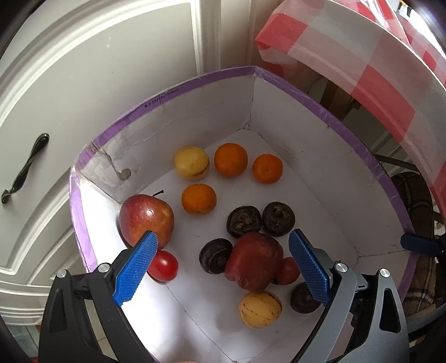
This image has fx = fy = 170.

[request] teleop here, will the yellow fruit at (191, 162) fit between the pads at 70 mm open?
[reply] yes
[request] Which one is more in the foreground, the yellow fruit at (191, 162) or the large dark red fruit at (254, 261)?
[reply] the large dark red fruit
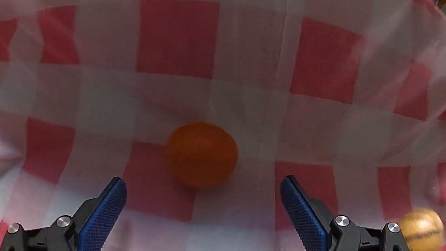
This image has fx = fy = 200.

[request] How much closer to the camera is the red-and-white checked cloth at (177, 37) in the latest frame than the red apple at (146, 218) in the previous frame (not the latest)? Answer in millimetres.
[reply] 63 mm
